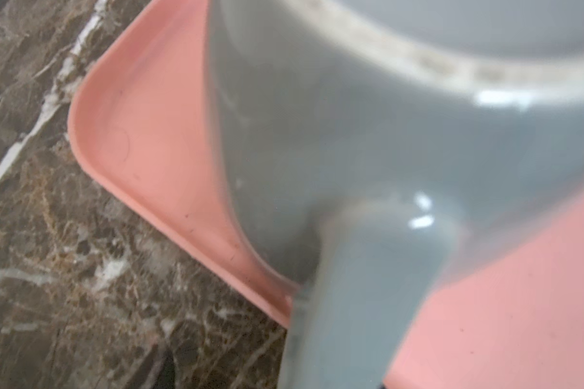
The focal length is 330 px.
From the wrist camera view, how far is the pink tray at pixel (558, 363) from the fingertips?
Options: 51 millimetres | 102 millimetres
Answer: 102 millimetres
